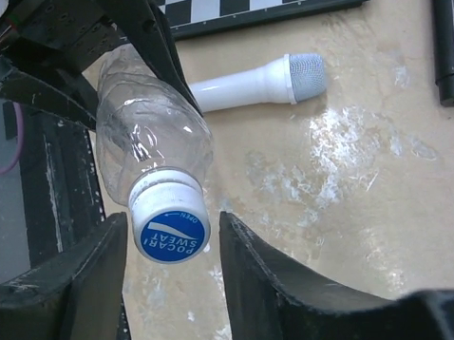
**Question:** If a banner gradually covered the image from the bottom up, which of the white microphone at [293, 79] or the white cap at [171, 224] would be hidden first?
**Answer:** The white cap

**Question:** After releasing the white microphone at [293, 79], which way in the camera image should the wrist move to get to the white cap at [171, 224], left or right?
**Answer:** Left

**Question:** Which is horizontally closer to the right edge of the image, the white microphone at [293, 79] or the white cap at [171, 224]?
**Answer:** The white microphone

